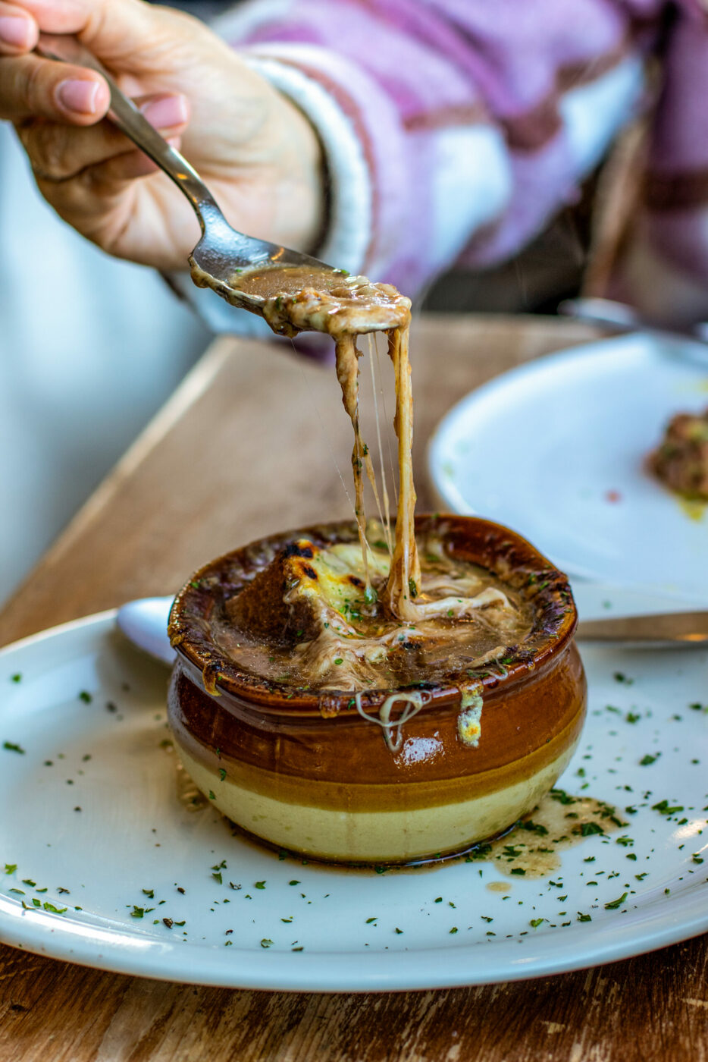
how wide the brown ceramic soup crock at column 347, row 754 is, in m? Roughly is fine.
About 0.11 meters

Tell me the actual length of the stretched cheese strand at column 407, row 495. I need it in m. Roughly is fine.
About 0.08 meters

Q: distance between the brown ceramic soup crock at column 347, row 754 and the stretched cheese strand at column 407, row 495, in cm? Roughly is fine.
About 8 centimeters

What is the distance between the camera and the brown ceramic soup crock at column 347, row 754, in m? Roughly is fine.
About 0.41 meters

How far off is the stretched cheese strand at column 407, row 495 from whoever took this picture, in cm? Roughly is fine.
About 45 centimeters

